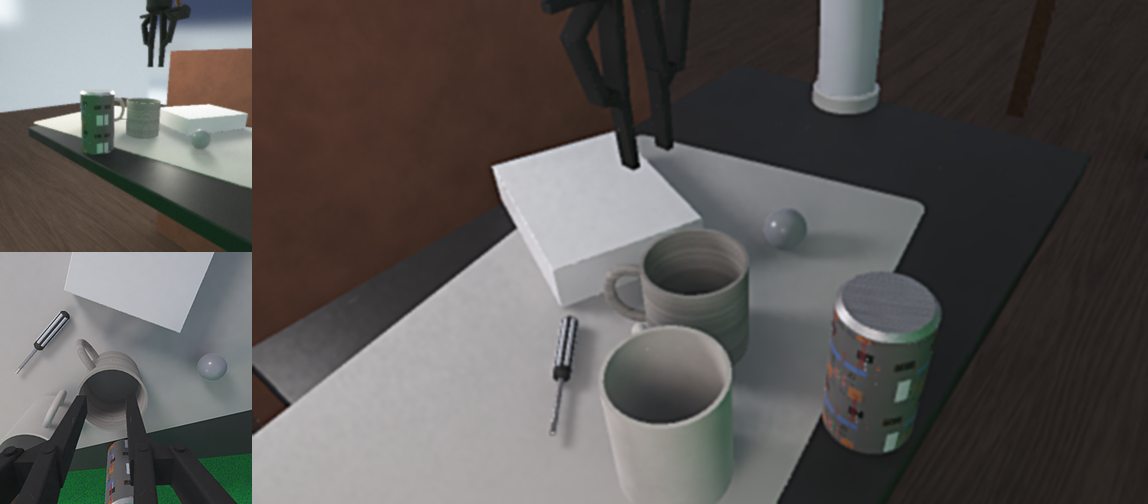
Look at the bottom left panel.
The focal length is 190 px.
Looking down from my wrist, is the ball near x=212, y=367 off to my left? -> No
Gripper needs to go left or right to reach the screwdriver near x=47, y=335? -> Left
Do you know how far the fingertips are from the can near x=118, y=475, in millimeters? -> ~185 mm
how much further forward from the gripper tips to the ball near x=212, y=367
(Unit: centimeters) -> ~13.1 cm
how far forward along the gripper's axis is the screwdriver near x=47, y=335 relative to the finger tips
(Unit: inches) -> ~6.0 in
